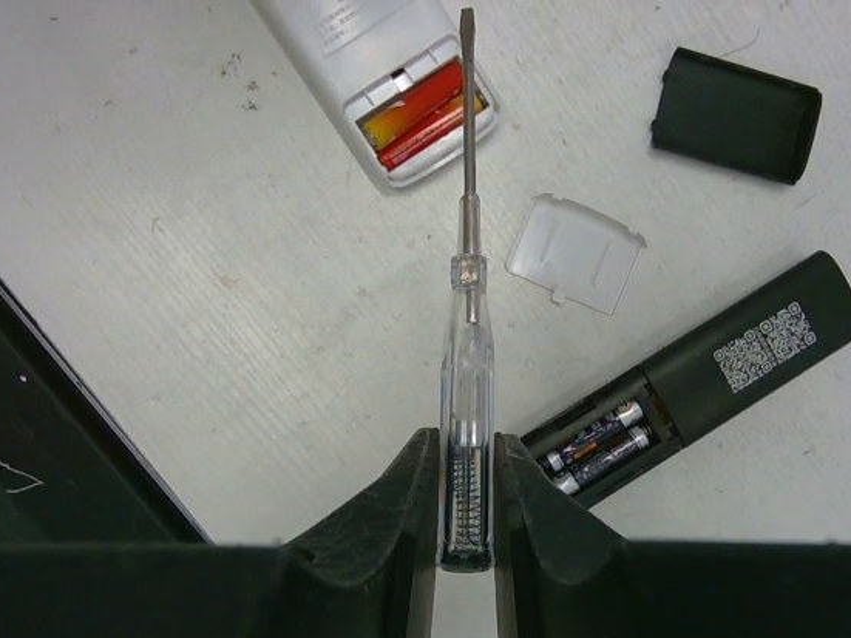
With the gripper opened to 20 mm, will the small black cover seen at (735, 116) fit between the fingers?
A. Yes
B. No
B.

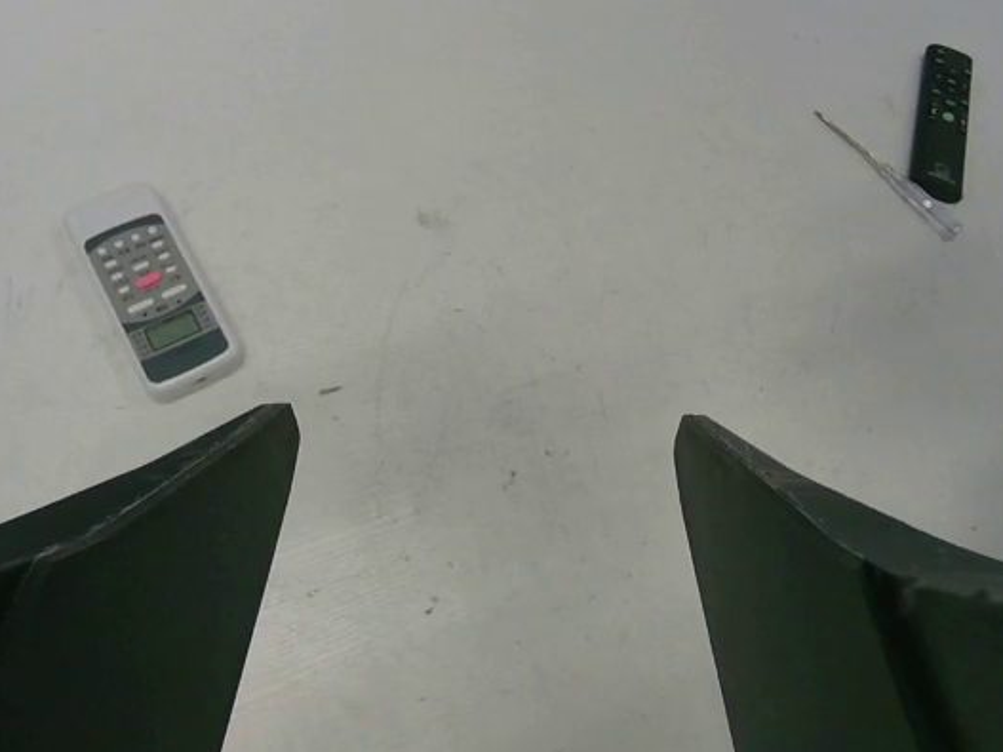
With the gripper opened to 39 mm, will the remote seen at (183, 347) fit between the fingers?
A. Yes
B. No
B.

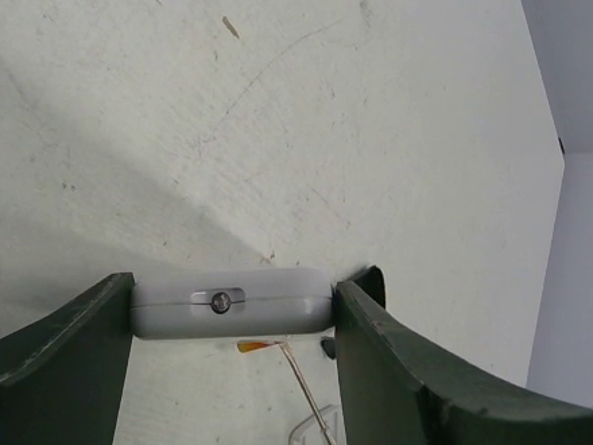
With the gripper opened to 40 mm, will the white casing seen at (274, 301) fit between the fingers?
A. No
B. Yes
B.

